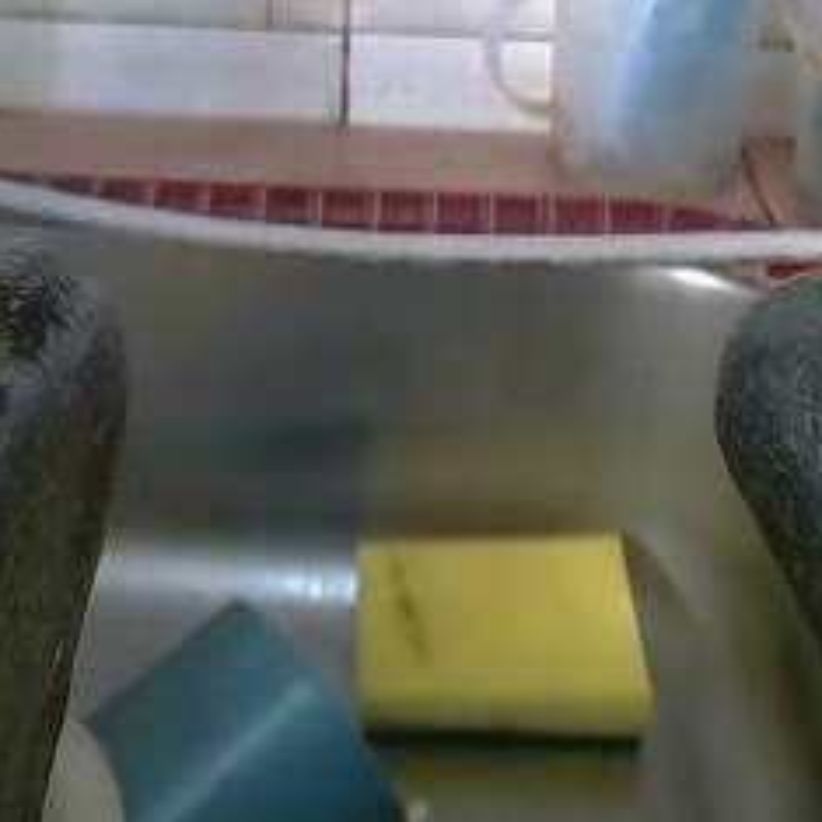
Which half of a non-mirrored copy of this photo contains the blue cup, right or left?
Left
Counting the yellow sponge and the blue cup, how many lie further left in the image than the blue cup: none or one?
None
